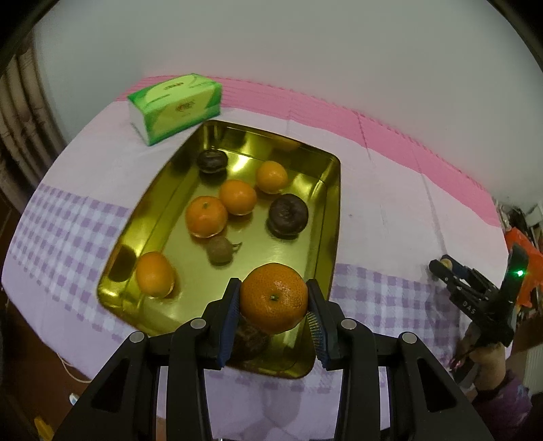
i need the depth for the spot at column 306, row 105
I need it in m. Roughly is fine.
0.38 m
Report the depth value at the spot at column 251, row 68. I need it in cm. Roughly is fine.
37 cm
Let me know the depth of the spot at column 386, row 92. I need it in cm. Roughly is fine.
35 cm
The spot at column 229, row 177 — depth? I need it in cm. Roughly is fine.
25 cm
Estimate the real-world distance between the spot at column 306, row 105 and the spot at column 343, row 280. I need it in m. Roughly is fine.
0.35 m
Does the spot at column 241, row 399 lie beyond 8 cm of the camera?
yep
